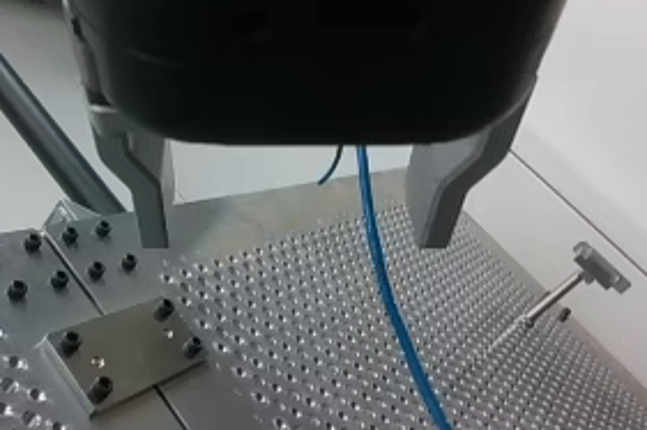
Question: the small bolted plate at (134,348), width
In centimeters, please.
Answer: approximately 4.9 cm

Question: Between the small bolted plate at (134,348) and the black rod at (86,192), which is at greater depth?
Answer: the black rod

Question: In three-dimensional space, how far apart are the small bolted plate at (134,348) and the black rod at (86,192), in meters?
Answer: approximately 0.184 m

